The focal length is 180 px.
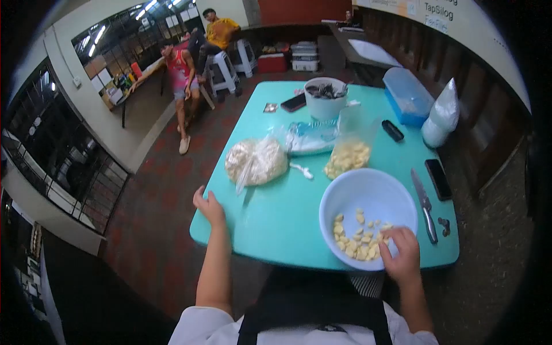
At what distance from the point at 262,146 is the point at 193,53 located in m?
2.133

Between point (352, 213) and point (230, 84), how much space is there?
2574 mm

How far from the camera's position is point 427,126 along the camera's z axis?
45.1 cm

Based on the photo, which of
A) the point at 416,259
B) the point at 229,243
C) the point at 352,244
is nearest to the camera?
the point at 416,259

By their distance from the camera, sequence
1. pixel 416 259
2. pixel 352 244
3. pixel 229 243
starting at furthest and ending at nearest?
pixel 229 243
pixel 352 244
pixel 416 259

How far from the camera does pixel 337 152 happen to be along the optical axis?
454 millimetres

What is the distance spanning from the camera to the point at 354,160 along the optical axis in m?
0.435

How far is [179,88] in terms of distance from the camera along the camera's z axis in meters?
1.760

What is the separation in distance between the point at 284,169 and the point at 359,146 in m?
0.238

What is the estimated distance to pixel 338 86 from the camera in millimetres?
582

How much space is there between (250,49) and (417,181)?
2903 millimetres

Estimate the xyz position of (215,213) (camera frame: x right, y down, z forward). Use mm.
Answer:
(-142, 93, 440)

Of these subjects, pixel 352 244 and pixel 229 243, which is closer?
pixel 352 244

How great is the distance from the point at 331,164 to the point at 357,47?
91.0 cm

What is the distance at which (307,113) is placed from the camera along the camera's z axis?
713 millimetres

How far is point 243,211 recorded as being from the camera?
0.512 meters

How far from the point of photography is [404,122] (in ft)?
1.804

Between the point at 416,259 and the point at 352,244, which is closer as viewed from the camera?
the point at 416,259

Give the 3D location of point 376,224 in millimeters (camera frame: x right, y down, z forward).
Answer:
(287, 127, 401)

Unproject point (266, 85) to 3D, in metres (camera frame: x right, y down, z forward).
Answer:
(-0.023, -0.509, 0.889)

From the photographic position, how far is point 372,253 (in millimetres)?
348

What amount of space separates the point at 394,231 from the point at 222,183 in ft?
1.691
